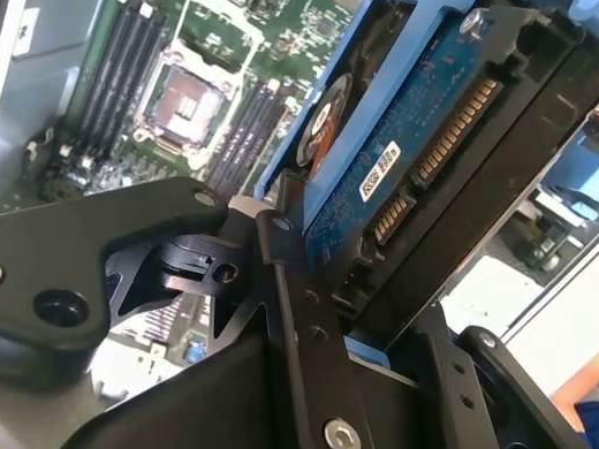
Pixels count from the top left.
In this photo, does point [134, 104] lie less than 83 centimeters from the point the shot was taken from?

yep

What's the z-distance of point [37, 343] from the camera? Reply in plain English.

Roughly 6.2 centimeters from the viewpoint.

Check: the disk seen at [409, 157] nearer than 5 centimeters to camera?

nope

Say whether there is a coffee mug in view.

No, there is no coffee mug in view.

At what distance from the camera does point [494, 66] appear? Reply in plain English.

It's roughly 9.0 centimeters from the lens.

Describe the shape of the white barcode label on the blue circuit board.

The label is a narrow rectangle.

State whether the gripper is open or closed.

Partly open, around a drive.

